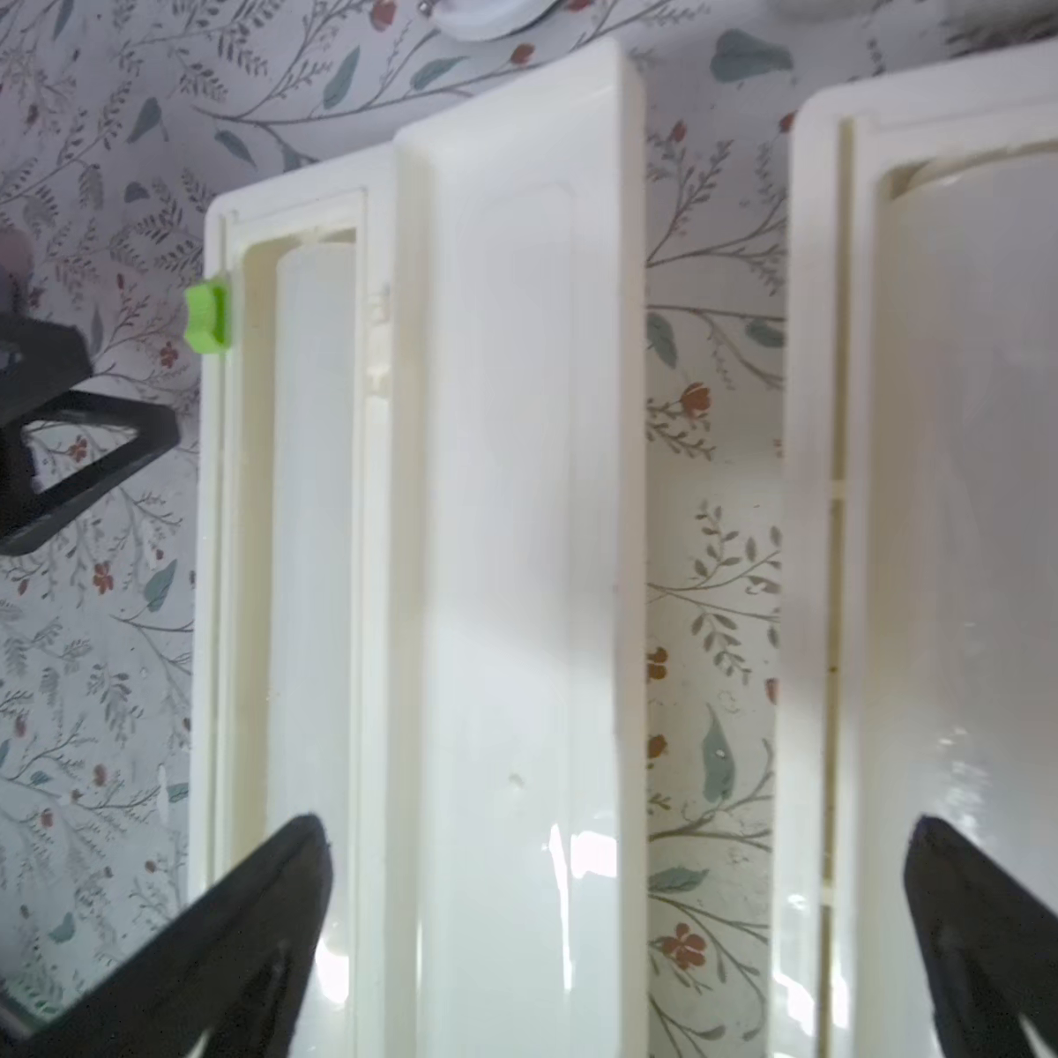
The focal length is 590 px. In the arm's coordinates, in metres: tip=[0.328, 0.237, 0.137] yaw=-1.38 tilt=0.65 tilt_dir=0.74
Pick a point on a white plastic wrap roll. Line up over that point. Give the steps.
White plastic wrap roll: pixel (316, 549)
Spot straight below the gripper: (752, 701)
Offset right in the picture ≈ -0.130 m
Offset up in the picture ≈ 0.048 m
Picture right, in the arm's axes = (cos(yaw), sin(yaw)) = (cos(-1.38), sin(-1.38)) = (0.190, -0.982)
Picture up, in the arm's axes = (-sin(yaw), cos(yaw)) = (0.982, 0.190)
Move = offset right × picture right + offset up × picture up = -0.130 × (0.190, -0.982) + 0.048 × (0.982, 0.190) = (0.022, 0.137) m
Target = tip + move = (0.328, 0.237) + (0.022, 0.137) = (0.350, 0.374) m
Distance to move = √(0.022² + 0.137²) = 0.139 m
Lined up already (within 0.02 m)? 0.139 ≥ 0.02, so no
